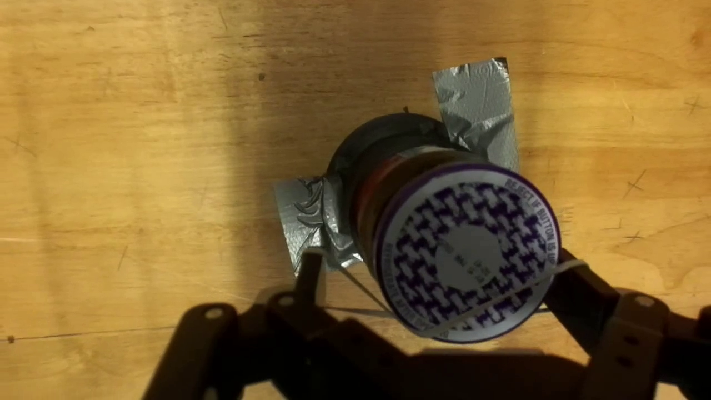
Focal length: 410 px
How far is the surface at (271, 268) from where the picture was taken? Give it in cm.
27.9
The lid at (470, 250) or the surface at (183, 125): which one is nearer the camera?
lid at (470, 250)
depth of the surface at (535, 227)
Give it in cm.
14.3
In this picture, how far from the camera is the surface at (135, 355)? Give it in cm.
28.4
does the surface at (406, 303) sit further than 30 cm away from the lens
no
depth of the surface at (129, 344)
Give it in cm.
28.2
